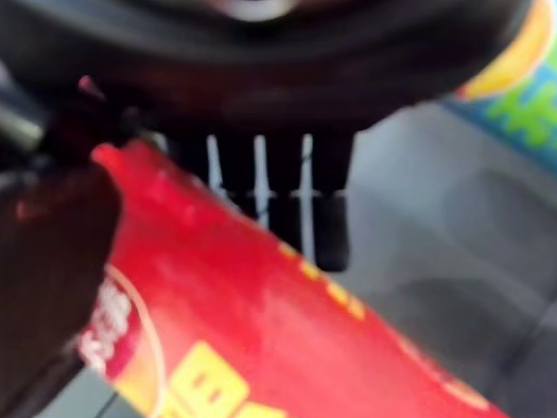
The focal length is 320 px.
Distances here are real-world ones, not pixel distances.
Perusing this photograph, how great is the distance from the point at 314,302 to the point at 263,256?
19 millimetres

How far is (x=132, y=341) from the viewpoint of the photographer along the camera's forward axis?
0.087 meters

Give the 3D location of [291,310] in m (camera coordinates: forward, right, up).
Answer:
(0.086, 0.003, -0.027)

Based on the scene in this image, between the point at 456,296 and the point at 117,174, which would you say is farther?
the point at 456,296

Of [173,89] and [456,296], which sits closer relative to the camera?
[173,89]

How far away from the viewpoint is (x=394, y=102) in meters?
0.064

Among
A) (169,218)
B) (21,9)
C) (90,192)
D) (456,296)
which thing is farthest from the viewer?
(456,296)

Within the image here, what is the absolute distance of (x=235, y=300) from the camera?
8.5 cm

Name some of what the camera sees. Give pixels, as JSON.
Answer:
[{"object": "red snack package", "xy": [251, 353]}]

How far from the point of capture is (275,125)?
0.249 feet

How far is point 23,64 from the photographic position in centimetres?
5.2

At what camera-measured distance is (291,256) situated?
0.094 metres

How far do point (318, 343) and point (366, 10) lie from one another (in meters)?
0.073

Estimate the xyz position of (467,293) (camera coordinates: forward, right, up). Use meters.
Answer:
(0.247, 0.143, -0.064)

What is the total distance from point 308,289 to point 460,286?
0.210 meters

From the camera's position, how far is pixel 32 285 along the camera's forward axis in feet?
0.203

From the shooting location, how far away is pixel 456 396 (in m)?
0.084
